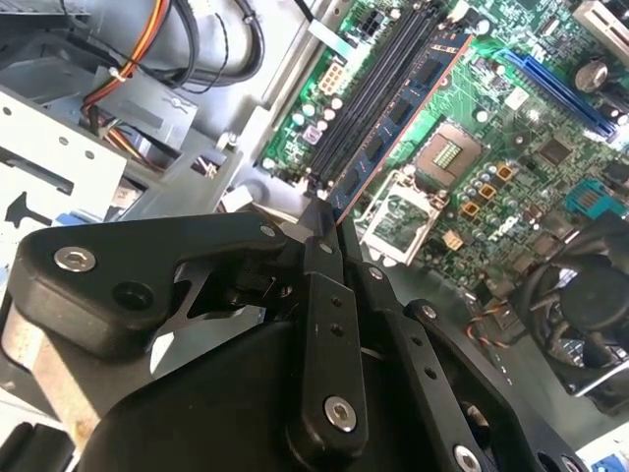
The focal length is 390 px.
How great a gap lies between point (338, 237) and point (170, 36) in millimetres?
215

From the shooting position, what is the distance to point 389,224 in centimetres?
32.6

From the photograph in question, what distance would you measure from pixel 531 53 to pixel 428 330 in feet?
0.798

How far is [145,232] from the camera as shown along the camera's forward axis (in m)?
0.084

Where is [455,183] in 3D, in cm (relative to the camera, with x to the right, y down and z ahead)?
(11.2, -4.1, 30.5)

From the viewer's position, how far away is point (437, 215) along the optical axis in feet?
1.053

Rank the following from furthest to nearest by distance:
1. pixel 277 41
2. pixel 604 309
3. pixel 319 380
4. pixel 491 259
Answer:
pixel 491 259
pixel 277 41
pixel 604 309
pixel 319 380

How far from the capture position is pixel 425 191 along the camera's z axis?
30.8cm

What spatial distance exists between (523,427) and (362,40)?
0.791ft

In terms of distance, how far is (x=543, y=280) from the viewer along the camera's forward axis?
0.280 m

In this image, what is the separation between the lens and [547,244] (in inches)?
12.95

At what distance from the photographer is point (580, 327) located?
240 millimetres

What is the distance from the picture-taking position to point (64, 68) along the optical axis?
0.234 metres

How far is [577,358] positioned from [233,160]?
0.257m

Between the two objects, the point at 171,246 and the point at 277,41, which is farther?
the point at 277,41

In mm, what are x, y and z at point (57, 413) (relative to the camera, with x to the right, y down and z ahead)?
(-42, 29, 63)

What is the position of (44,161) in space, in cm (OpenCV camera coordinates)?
(-10.5, -2.9, 15.0)

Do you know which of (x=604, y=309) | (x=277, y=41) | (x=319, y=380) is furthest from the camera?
(x=277, y=41)

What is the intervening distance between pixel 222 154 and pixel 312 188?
0.070 meters

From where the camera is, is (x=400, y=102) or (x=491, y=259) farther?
(x=491, y=259)

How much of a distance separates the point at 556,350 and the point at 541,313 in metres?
0.031

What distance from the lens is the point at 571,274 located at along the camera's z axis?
0.864 feet

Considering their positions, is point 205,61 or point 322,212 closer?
point 322,212
